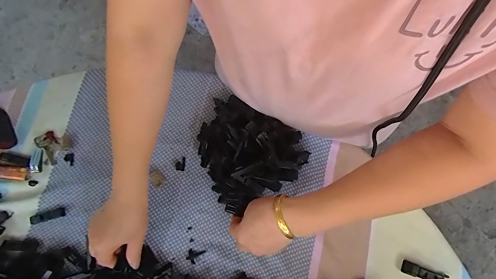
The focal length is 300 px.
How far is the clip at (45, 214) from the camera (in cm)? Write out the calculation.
Edges: (29, 220), (65, 210)
True size: about 5.8 cm
Size in the image = sqrt((65 - 29)^2 + (220 - 210)^2) = 37 px
Depth = focal length * true size / size in the image = 300 * 5.8 / 37 = 47.0 cm
